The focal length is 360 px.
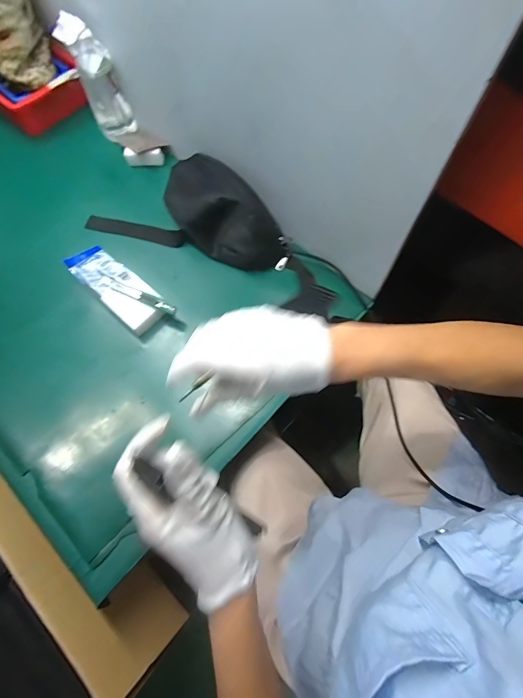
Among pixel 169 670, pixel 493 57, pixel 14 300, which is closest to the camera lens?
pixel 493 57

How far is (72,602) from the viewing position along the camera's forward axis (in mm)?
531

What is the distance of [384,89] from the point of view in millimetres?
412

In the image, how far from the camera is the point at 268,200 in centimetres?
62.4

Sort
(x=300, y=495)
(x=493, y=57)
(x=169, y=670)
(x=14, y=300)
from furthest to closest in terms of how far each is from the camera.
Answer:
(x=14, y=300) > (x=169, y=670) > (x=300, y=495) > (x=493, y=57)

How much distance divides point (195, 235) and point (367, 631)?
585mm

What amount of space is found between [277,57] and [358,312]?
0.371 m

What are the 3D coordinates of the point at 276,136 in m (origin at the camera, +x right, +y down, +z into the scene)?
(0.023, -0.321, 0.543)

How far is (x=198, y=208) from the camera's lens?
617mm

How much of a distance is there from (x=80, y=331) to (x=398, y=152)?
0.644m

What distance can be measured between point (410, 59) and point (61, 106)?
0.790 meters

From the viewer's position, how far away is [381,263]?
56.3 centimetres

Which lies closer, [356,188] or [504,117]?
[504,117]

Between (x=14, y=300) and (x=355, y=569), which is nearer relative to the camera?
(x=355, y=569)

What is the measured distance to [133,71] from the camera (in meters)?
0.679

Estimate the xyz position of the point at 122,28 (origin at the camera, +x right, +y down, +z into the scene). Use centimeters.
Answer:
(-23.6, -54.4, 61.0)

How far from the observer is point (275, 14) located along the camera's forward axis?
41.9 cm

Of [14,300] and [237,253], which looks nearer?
[237,253]

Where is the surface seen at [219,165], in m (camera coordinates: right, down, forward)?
(-0.075, -0.328, 0.640)

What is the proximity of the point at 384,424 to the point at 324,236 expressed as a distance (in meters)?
0.334

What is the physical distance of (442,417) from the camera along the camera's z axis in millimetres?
593

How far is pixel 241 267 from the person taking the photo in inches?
25.66

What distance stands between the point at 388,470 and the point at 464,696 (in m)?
0.395
